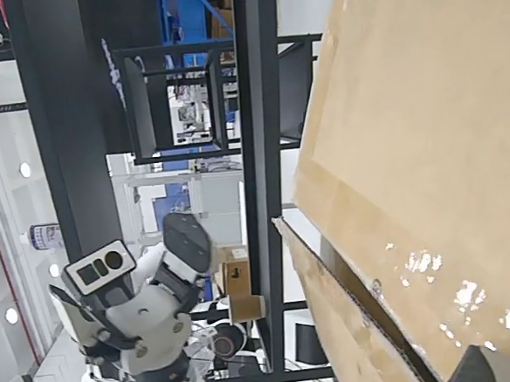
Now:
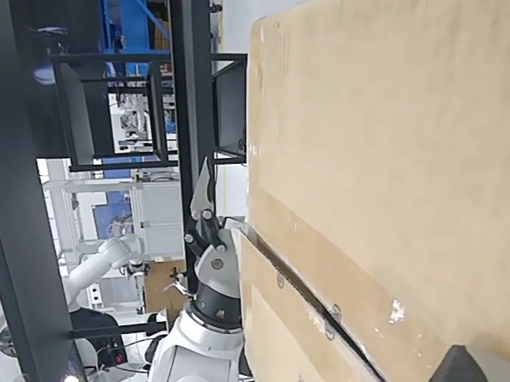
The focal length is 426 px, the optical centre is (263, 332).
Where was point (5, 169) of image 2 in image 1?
[79, 164]
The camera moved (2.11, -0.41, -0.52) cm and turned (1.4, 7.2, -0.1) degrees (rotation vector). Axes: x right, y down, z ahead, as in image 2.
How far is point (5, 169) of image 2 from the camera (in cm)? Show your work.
Match in image 1: (79, 164)
Lens distortion: too large to triangulate
Estimated depth ≈ 66.5 cm
